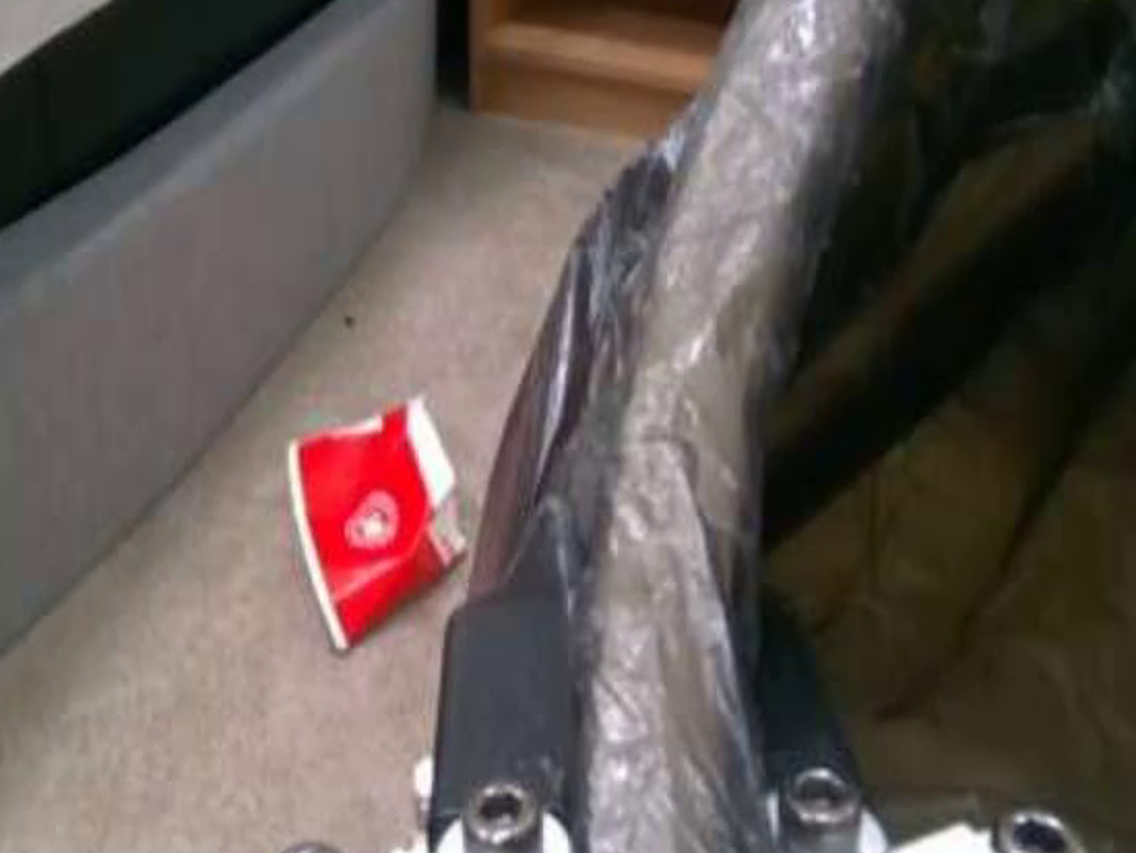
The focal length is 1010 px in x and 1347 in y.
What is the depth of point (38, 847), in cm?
51.5
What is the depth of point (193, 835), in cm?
52.5
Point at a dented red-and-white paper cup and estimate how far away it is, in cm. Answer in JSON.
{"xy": [376, 519], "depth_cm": 68.9}
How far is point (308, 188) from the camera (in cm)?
80.9
